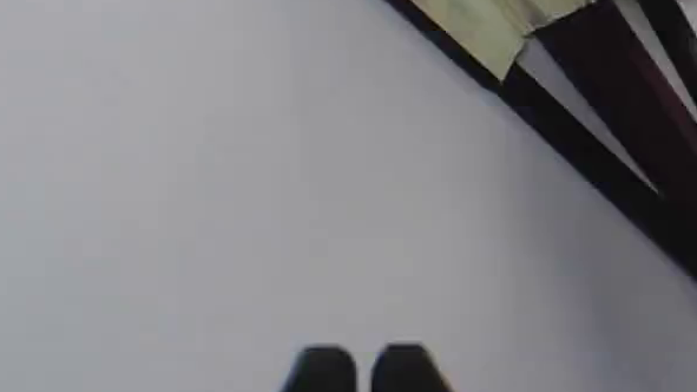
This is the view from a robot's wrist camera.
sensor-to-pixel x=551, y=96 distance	0.292 m
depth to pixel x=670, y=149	0.299 m
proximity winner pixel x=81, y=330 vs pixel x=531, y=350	pixel x=81, y=330
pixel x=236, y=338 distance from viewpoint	0.248 m
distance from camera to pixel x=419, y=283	0.271 m
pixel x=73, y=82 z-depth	0.234 m
